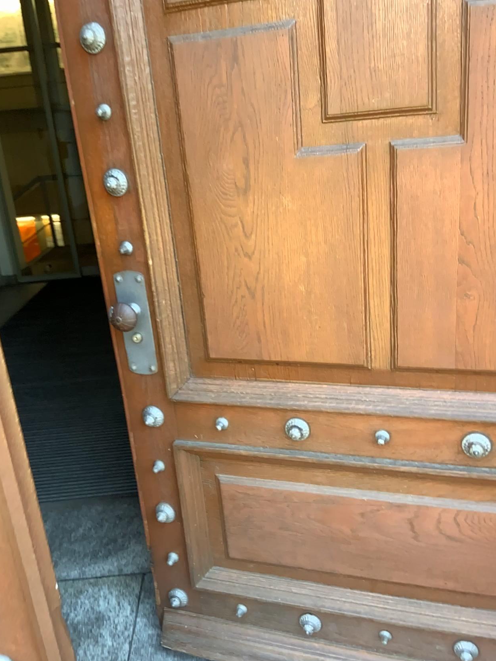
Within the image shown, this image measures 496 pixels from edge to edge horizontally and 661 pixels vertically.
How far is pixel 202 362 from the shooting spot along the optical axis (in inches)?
62.6

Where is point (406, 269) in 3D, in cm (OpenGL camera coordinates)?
(33, 13, -134)

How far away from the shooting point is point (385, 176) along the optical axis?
129 cm

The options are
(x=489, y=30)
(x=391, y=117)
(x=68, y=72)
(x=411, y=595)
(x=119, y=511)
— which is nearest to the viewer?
(x=489, y=30)

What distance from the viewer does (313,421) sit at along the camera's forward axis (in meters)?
1.52

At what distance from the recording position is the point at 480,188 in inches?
48.4

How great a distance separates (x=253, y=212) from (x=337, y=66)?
1.12 ft

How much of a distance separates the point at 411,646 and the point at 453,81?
1355 mm

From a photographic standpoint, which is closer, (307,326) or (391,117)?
(391,117)

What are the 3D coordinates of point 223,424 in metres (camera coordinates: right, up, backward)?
(-0.06, -0.24, -1.63)

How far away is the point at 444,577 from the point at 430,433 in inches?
15.9

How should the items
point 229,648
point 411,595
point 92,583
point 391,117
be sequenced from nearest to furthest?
point 391,117, point 411,595, point 229,648, point 92,583

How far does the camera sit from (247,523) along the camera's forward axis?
1.72 m

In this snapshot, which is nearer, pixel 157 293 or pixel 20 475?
pixel 20 475

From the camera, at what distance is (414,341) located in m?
1.39

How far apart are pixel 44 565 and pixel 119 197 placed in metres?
0.81

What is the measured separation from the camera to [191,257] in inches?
59.3

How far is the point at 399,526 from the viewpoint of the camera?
1554 millimetres

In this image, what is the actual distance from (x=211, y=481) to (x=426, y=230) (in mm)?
872

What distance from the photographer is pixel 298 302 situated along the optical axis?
4.72 ft

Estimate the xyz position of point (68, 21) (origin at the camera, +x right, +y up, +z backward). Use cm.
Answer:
(-39, 67, -139)

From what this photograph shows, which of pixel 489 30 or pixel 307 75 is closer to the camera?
pixel 489 30

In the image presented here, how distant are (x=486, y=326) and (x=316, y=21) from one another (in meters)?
0.69
